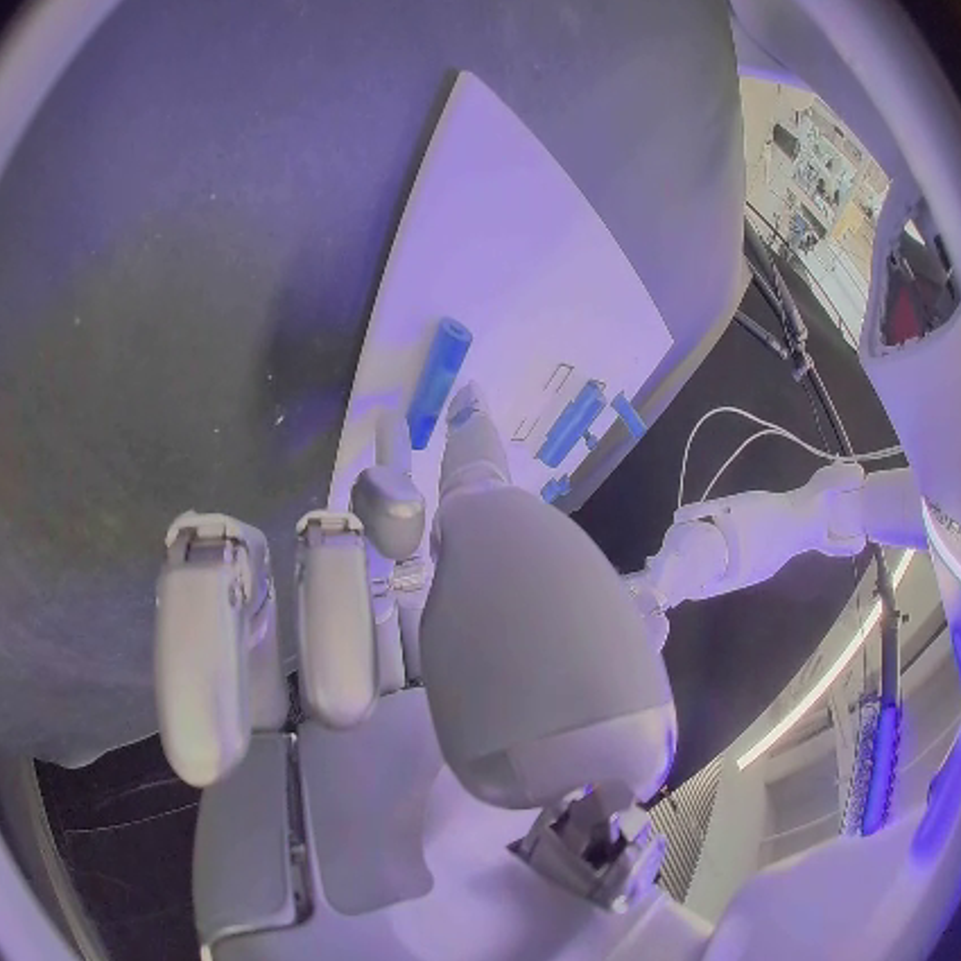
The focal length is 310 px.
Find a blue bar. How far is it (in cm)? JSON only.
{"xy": [589, 403], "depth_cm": 19.7}
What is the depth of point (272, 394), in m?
0.097
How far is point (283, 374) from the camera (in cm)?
9.4
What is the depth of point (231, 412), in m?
0.090
